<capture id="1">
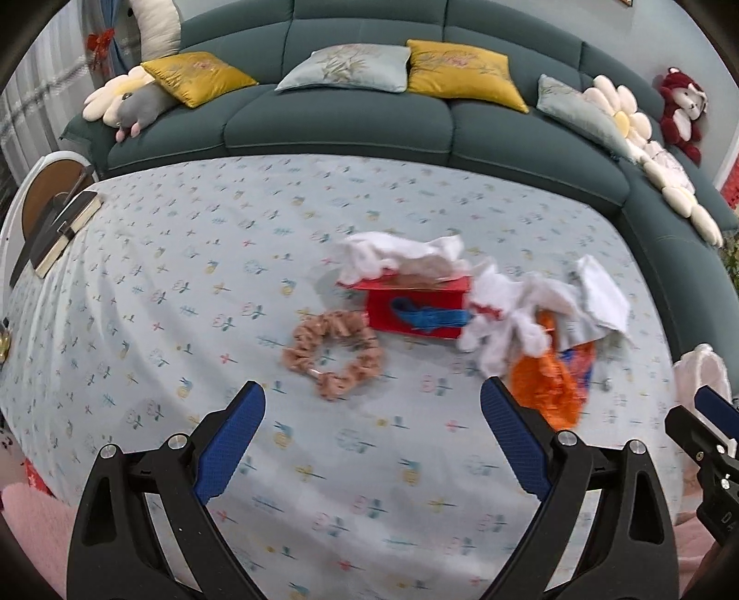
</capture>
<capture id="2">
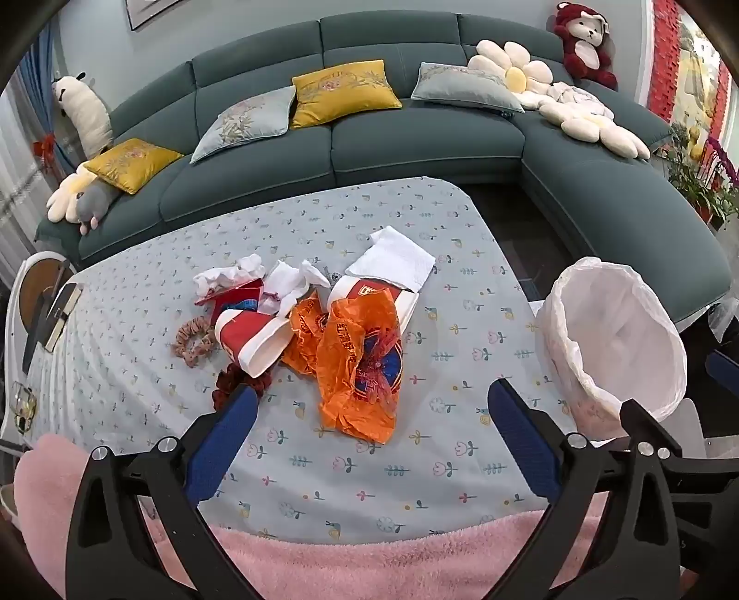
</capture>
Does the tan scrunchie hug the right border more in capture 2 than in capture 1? No.
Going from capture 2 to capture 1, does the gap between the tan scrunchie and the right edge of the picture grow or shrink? Shrink.
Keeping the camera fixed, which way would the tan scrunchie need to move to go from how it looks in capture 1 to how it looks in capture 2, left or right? Left.
